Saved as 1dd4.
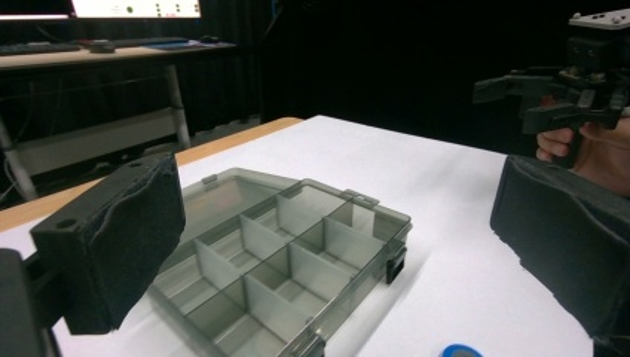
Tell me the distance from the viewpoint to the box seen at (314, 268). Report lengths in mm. approximately 259 millimetres
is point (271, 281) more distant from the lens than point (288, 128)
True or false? false
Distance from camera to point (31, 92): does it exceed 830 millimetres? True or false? true
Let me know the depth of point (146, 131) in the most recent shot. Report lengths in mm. approximately 1773 millimetres
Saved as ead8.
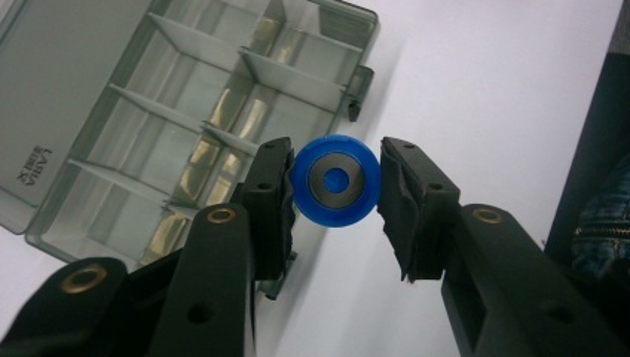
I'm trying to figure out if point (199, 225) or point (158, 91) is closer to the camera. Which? point (199, 225)
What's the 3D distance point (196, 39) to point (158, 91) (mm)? approximately 53 millimetres
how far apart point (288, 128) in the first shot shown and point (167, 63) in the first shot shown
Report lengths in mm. approximately 845 millimetres
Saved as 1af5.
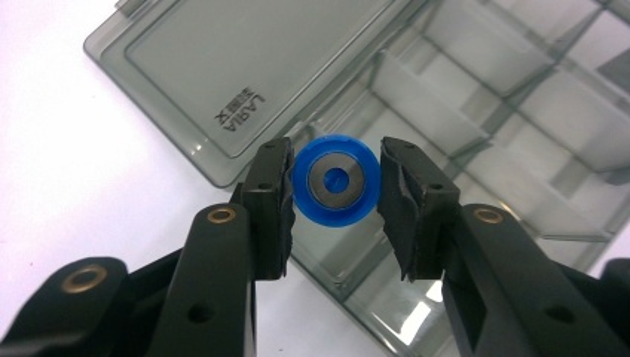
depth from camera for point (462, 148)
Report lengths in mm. approximately 165 millimetres
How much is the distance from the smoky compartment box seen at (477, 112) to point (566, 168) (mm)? approximately 58 millimetres
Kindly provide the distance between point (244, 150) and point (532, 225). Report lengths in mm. approximately 161 millimetres
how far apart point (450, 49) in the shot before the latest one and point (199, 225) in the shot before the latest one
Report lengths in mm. approximately 217 millimetres
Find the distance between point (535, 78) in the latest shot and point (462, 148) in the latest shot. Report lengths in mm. approximately 49 millimetres
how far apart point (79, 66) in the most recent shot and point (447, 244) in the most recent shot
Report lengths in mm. approximately 234 millimetres
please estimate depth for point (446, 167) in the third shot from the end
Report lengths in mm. approximately 503 millimetres
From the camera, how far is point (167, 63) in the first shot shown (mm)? approximately 1244 millimetres
